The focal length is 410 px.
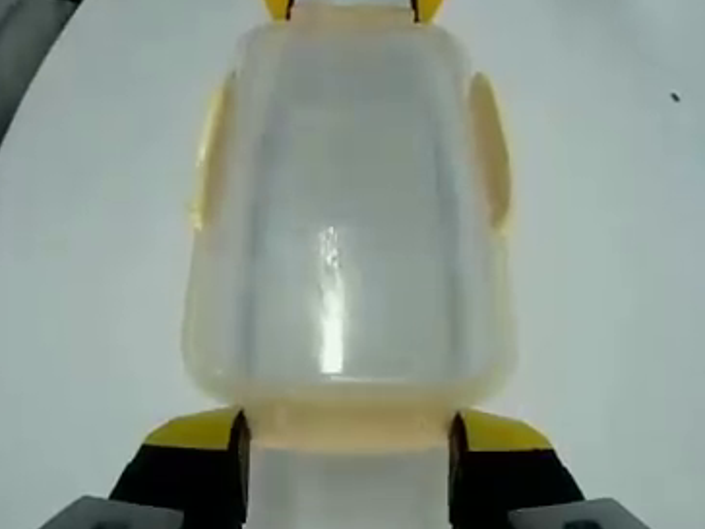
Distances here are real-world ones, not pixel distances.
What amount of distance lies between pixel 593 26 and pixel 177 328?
432 millimetres

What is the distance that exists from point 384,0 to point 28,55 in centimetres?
35.2

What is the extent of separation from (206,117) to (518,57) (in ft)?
0.778

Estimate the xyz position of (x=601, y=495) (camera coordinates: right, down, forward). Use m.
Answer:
(0.136, 0.129, 0.168)

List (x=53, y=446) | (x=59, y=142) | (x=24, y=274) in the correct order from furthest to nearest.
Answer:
(x=59, y=142), (x=24, y=274), (x=53, y=446)

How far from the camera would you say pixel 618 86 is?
27.0 centimetres

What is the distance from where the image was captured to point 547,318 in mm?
203

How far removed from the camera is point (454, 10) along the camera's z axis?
28.9cm

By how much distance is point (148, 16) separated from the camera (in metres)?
0.283

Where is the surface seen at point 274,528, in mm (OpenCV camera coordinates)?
(-36, 127, 164)

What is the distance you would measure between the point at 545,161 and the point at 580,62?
0.128m

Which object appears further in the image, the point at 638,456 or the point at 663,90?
the point at 663,90

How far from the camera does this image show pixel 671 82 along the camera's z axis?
28.1cm

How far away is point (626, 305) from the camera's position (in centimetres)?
20.6

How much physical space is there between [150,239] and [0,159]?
0.585ft

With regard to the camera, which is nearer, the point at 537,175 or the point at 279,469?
the point at 279,469

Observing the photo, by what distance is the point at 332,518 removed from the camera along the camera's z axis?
0.168 metres

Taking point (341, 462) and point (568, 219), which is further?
point (568, 219)

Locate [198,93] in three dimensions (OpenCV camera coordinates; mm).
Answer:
(-105, -116, 249)

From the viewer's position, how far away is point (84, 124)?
0.240 m

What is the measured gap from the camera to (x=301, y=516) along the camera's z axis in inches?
6.59

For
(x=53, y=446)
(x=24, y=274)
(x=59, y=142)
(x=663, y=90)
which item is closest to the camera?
(x=53, y=446)

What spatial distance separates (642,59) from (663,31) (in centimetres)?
10.8
